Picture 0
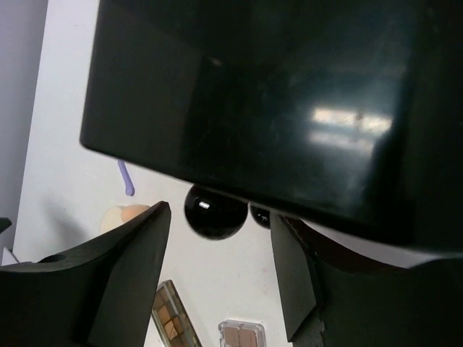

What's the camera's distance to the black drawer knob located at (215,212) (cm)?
about 12.4 centimeters
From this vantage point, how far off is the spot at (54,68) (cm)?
about 62.2 centimeters
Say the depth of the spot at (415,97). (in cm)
about 6.2 centimeters
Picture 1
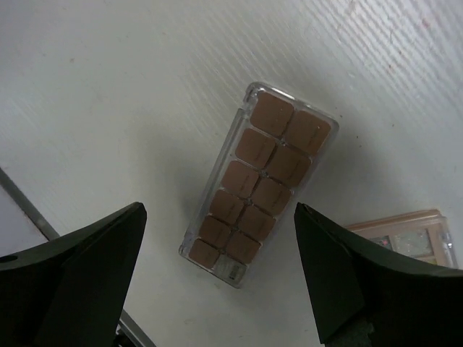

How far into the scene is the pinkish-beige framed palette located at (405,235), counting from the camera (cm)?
about 15.7 centimeters
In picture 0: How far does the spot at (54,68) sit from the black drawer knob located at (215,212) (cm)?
about 68.2 centimeters
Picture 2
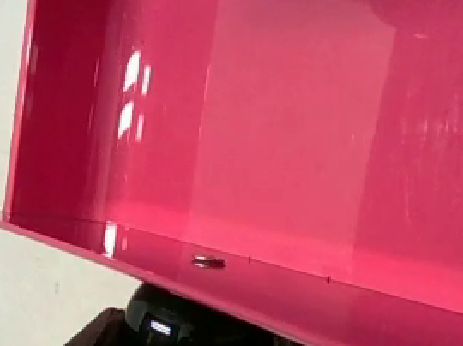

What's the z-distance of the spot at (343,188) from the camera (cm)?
about 14.4 centimeters
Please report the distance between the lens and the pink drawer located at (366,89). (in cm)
about 14.3 centimeters
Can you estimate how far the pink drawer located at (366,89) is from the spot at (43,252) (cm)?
about 18.1 centimeters
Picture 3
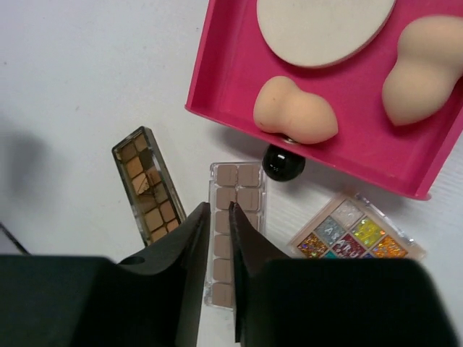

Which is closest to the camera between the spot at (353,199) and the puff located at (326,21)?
the puff located at (326,21)
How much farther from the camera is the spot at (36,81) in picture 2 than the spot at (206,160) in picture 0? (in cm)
9.7 centimeters
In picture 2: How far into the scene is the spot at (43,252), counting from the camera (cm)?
about 27.9 centimeters
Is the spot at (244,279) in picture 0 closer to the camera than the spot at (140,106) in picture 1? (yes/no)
no
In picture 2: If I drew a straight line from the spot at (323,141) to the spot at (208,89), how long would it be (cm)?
about 4.4 centimeters
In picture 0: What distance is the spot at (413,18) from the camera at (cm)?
about 6.2 centimeters
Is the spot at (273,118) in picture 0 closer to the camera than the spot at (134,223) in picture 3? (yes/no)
yes
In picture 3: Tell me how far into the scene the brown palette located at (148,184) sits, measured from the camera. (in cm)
about 29.6 centimeters
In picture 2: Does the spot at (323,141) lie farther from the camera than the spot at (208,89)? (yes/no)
no
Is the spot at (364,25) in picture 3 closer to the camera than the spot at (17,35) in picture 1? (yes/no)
yes
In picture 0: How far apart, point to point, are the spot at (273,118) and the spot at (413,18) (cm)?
about 3.8 centimeters
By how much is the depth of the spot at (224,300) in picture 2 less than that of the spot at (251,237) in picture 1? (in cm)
7.2 centimeters
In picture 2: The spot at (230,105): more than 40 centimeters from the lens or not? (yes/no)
no
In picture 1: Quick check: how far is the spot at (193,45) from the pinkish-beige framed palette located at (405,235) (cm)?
about 16.0 centimeters
